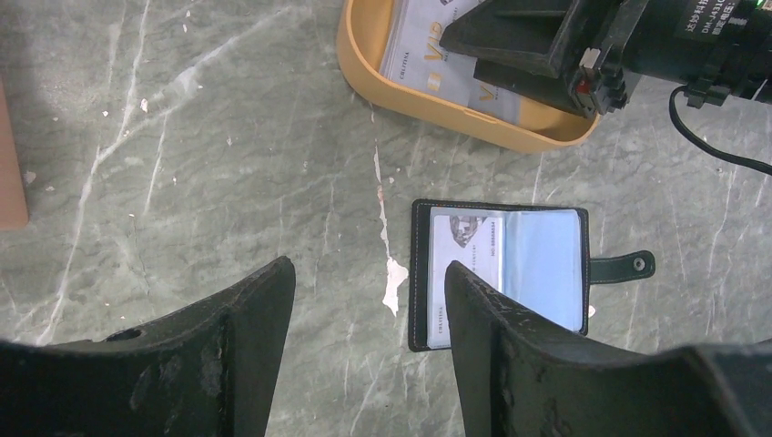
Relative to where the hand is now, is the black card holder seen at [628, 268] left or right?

Compared with the jaws, the black card holder seen at [628, 268] is off to the right.

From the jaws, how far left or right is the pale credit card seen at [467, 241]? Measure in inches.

To line the gripper up with the pale credit card seen at [467, 241], it needs to move 2.5 inches to the right.

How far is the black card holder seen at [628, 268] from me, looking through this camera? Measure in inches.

The image puts the black card holder seen at [628, 268] at a depth of 13.3 inches.

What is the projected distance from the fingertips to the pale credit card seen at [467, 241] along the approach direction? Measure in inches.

The forward offset of the pale credit card seen at [467, 241] from the gripper's fingertips along the approach axis is 3.3 inches.

